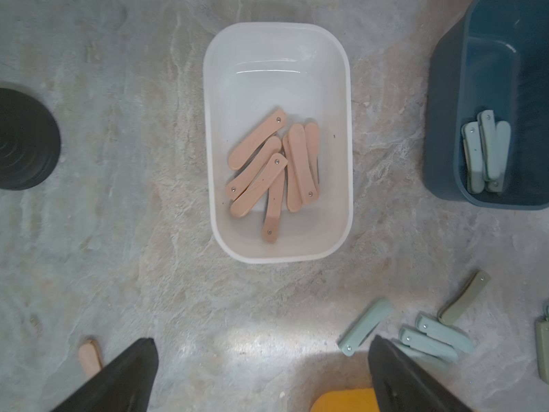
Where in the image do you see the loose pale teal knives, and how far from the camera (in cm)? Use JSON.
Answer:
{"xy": [435, 334], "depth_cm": 34.4}

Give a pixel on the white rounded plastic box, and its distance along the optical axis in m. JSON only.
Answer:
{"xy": [274, 81], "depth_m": 0.312}

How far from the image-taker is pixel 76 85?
0.282 meters

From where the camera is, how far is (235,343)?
1.028 ft

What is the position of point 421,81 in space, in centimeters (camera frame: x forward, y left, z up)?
(34.2, -20.6, 16.3)

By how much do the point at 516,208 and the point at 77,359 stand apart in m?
0.586

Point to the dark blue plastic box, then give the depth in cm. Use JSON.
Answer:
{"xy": [520, 53], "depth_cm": 35.4}

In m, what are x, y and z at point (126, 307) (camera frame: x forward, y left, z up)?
(0.291, 0.197, -0.126)

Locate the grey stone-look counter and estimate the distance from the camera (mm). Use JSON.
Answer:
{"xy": [122, 249], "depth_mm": 290}

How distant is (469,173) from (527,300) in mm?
220

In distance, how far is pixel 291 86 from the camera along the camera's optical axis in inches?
12.39

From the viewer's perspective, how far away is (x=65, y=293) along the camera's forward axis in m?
0.280

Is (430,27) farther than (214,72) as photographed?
Yes

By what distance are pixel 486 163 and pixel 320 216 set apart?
0.247 metres

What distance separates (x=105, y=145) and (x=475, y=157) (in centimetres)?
50.0

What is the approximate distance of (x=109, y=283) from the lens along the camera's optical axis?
0.288 meters

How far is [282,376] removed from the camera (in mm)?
323

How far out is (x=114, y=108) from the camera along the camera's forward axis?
288 millimetres

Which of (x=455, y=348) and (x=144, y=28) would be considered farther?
(x=455, y=348)

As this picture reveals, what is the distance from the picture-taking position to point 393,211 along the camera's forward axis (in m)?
0.341

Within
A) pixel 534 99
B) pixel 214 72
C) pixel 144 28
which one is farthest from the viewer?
pixel 534 99
